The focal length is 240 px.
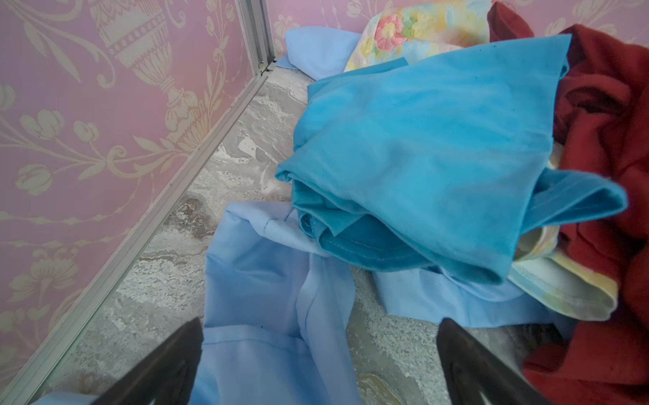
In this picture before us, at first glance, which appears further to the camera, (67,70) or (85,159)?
(85,159)

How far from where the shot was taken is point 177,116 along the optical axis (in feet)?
1.040

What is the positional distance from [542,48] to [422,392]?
268mm

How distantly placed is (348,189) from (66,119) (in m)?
0.257

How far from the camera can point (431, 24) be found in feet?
0.985

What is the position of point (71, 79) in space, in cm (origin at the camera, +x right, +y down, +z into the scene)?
(-21.8, -9.9, 20.0)

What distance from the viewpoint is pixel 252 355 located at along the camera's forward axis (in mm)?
142

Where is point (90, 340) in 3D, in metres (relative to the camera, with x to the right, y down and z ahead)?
(-0.183, 0.101, 0.189)

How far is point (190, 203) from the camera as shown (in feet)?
0.833

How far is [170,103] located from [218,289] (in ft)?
0.809

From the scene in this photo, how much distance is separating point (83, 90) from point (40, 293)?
0.587 feet

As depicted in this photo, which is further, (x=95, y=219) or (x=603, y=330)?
(x=95, y=219)

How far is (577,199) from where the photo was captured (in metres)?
0.100

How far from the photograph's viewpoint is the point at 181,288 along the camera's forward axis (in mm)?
209

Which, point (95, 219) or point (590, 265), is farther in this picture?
point (95, 219)

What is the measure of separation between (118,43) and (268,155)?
17.4cm

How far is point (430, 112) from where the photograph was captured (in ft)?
0.595

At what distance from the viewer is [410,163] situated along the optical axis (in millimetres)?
146

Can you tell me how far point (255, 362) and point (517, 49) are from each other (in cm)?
30.0

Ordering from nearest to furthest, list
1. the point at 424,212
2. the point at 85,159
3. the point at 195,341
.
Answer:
the point at 195,341, the point at 424,212, the point at 85,159

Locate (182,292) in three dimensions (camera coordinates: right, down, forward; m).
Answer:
(-0.121, 0.072, 0.207)

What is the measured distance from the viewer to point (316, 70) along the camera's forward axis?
0.364 m

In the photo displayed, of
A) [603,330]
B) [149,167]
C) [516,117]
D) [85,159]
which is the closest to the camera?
[603,330]
